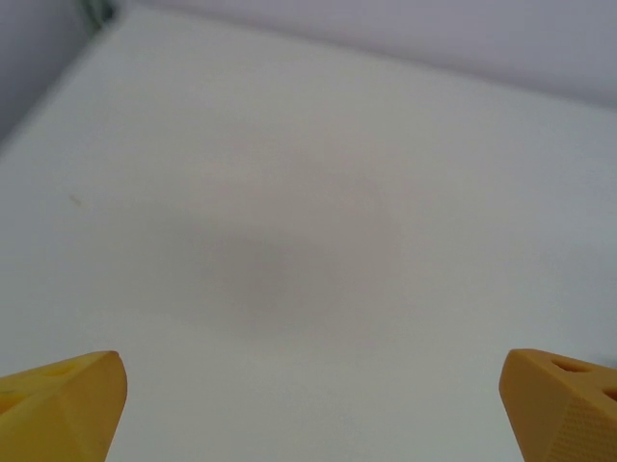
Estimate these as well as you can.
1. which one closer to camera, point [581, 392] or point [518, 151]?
point [581, 392]
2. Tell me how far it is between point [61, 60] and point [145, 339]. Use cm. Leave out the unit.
34
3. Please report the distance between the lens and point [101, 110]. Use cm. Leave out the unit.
35
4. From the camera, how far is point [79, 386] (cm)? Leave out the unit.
8
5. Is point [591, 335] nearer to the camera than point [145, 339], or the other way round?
point [145, 339]
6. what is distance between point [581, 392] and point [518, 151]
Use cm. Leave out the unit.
40
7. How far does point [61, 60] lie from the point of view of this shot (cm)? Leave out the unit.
41
